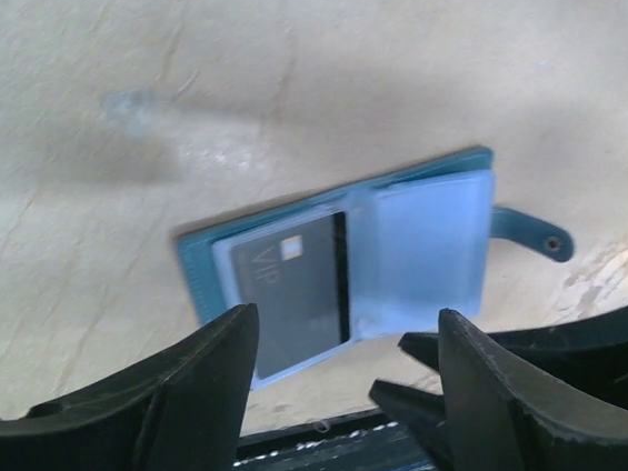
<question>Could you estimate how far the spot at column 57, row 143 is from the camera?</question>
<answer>About 16.4 centimeters.</answer>
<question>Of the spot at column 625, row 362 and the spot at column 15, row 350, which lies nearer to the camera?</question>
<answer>The spot at column 625, row 362.</answer>
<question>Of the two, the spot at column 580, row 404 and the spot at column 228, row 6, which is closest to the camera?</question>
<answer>The spot at column 580, row 404.</answer>
